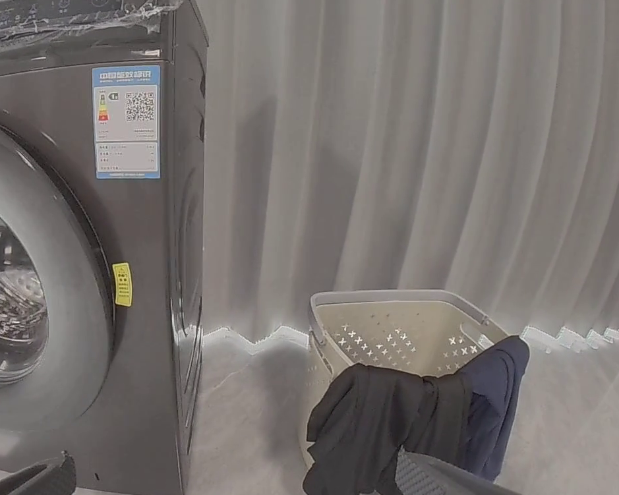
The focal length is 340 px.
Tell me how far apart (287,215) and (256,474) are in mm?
660

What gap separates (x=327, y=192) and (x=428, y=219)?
31.6cm

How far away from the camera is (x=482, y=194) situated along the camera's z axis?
1.02m

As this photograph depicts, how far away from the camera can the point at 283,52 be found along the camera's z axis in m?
0.76

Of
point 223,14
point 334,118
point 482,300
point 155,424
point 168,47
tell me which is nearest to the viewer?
point 168,47

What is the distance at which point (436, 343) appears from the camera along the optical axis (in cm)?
80.9

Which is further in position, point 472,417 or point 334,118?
point 334,118

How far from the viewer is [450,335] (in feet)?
2.55

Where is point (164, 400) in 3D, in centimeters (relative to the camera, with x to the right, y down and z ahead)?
(-19.4, 21.1, 41.5)

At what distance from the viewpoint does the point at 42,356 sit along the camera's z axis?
34.1 cm

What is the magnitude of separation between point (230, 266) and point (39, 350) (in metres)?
0.68

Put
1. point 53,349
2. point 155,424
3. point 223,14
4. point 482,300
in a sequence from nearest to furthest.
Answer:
point 53,349 < point 155,424 < point 223,14 < point 482,300

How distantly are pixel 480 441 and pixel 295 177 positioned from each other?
74.6cm

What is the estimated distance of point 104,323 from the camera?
31.7 cm

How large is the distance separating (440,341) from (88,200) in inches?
30.67

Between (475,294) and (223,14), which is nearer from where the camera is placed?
(223,14)

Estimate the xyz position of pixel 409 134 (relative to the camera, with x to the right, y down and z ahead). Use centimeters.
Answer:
(27.9, -30.9, 94.7)

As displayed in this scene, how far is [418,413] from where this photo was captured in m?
0.49

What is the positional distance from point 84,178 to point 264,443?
676mm

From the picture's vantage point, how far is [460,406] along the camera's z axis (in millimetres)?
514

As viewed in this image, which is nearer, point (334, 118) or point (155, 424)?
point (155, 424)

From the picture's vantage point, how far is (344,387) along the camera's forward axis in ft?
1.55

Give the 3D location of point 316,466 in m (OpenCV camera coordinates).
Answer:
(0.025, 0.351, 0.495)
